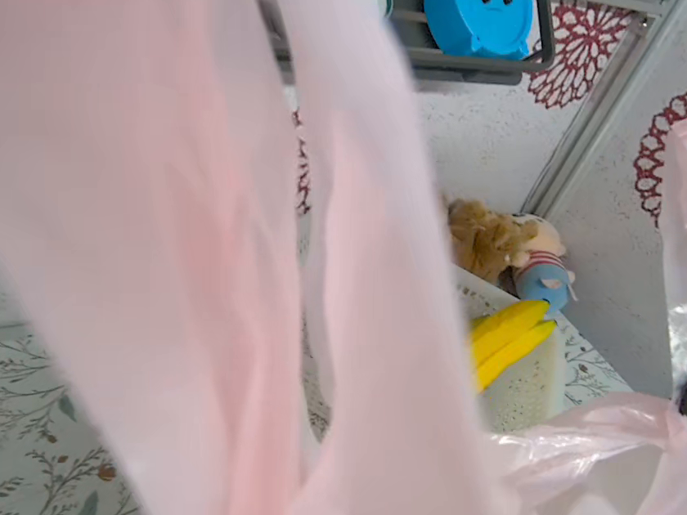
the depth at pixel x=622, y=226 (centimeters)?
87.9 cm
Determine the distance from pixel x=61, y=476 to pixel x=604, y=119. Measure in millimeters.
845 mm
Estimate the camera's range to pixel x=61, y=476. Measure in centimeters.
47.2 cm
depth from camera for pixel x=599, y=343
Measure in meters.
0.930 m
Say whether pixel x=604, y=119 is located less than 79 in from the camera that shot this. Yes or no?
yes
